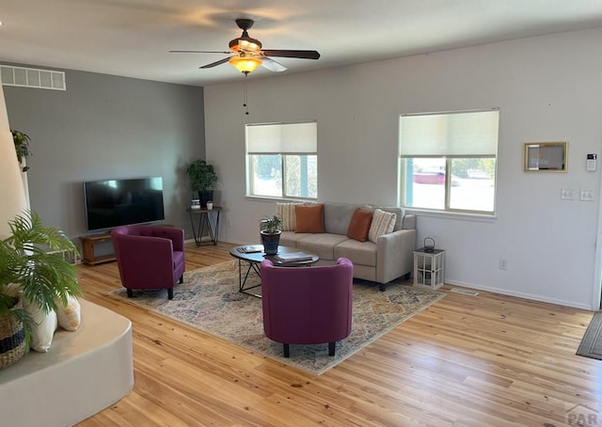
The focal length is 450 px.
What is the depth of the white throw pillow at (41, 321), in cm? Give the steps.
Opposite edges: (31, 300), (41, 352)
Physical size ≈ 32.1 cm
Size in the image = √((41 − 31)² + (352 − 300)²) = 53 px
Depth = focal length × physical size ÷ size in the image = 450 × 32.1 ÷ 53 = 272.5 cm
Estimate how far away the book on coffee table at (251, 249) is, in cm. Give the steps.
Opposite edges: (238, 250), (263, 248)
Physical size ≈ 29.2 cm
Size in the image = √((263 − 238)² + (250 − 248)²) = 25 px
Depth = focal length × physical size ÷ size in the image = 450 × 29.2 ÷ 25 = 525.6 cm
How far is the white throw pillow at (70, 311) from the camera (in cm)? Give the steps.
Opposite edges: (69, 295), (69, 331)
Physical size ≈ 24.3 cm
Size in the image = 331 − 295 = 36 px
Depth = focal length × physical size ÷ size in the image = 450 × 24.3 ÷ 36 = 303.8 cm
